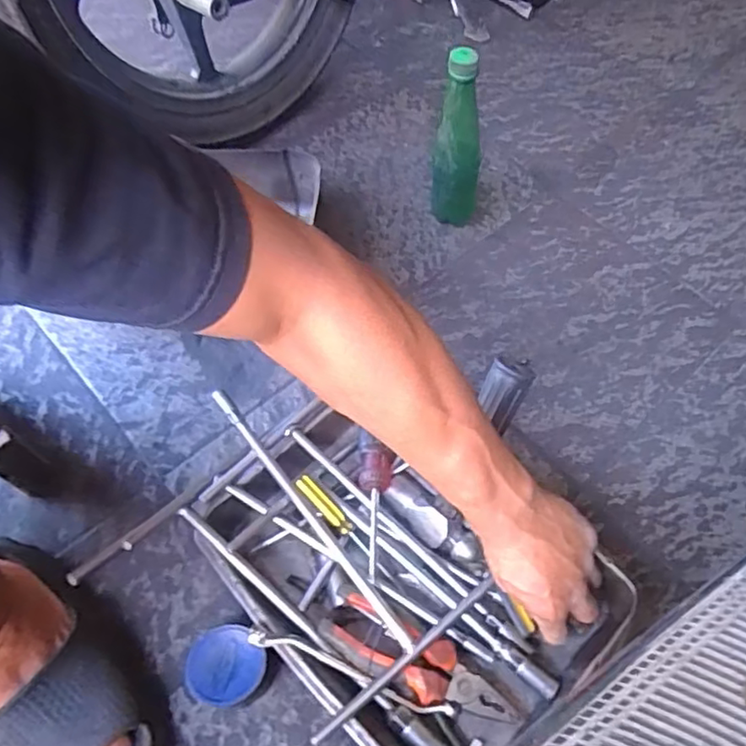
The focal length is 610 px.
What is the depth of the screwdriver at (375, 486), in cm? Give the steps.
Opposite edges: (377, 440), (374, 583)
Real size across the line of sight ~ 13.4 cm
Size in the image = sqrt((377 - 374)**2 + (583 - 440)**2) = 143 px
Distance = focal length * real size / size in the image = 610 * 13.4 / 143 = 57.2 cm
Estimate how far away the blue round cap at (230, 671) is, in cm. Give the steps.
Opposite edges: (184, 666), (267, 666)
Real size across the line of sight ~ 6.7 cm
Size in the image = 267 - 184 = 83 px
Distance = focal length * real size / size in the image = 610 * 6.7 / 83 = 49.2 cm
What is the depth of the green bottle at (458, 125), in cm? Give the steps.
Opposite edges: (456, 46), (455, 226)
Real size across the line of sight ~ 20.7 cm
Size in the image = sqrt((456 - 455)**2 + (226 - 46)**2) = 180 px
Distance = focal length * real size / size in the image = 610 * 20.7 / 180 = 70.2 cm
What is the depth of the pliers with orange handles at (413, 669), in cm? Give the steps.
Opposite edges: (334, 716), (520, 716)
Real size across the line of sight ~ 15.4 cm
Size in the image = 520 - 334 = 186 px
Distance = focal length * real size / size in the image = 610 * 15.4 / 186 = 50.5 cm
